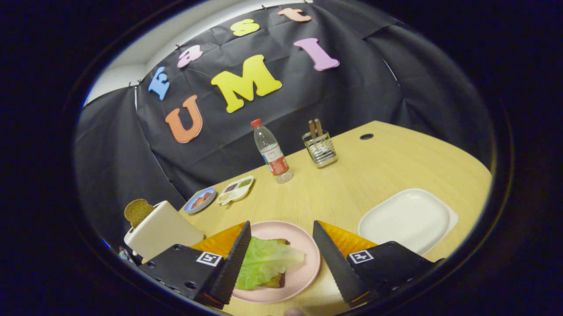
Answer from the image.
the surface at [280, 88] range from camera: 69.8 centimetres
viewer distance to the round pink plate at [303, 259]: 15.7 centimetres
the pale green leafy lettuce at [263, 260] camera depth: 15.9 centimetres
